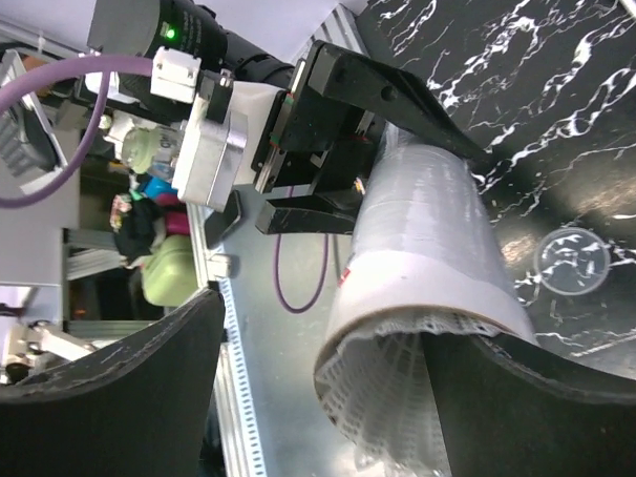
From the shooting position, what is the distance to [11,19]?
23.64 inches

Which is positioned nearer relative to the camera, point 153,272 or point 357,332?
point 357,332

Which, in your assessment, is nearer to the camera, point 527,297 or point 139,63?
point 139,63

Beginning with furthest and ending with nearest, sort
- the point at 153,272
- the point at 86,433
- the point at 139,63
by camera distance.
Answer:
the point at 153,272
the point at 139,63
the point at 86,433

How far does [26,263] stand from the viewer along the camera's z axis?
1.869 meters

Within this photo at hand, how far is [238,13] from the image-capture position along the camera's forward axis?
2.246 ft

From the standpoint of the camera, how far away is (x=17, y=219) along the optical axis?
1.913 meters

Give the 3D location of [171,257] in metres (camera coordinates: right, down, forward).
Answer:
(-0.694, 0.092, 1.955)

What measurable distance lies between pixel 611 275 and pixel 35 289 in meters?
2.356

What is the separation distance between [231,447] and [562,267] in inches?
25.71

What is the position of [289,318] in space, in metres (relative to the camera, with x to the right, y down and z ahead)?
(-0.049, 0.135, 0.692)

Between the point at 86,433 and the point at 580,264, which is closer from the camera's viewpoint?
the point at 86,433

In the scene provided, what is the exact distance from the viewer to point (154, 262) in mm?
2026

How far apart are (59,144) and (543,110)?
0.684 meters

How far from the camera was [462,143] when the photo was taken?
9.61 inches

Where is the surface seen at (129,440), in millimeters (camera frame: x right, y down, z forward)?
(-36, 38, 77)

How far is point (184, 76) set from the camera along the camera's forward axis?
17.6cm

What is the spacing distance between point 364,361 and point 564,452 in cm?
7.5

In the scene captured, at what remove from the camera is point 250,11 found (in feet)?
2.246

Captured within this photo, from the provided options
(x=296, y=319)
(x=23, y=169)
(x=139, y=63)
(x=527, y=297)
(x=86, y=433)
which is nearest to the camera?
(x=86, y=433)

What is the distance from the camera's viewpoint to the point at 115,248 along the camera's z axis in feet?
7.250

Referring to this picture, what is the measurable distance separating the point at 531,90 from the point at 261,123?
361 mm

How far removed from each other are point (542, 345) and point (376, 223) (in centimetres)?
34.3
